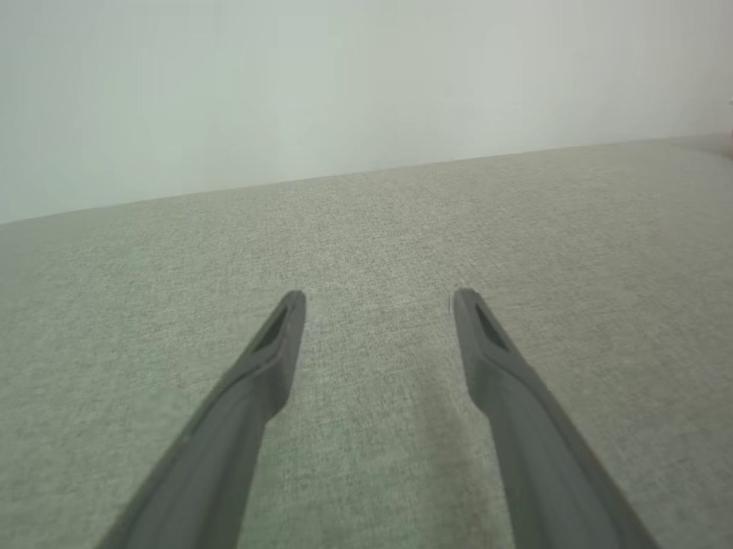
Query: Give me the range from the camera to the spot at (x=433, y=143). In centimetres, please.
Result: 48.9 cm
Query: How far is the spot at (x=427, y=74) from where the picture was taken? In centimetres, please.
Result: 44.2 cm
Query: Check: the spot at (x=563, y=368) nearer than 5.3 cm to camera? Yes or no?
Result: no
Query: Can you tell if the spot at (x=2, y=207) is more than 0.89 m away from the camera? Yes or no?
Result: no
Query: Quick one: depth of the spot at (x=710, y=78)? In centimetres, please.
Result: 52.9 cm
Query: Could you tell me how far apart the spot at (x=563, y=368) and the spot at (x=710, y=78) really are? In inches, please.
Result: 26.9 in
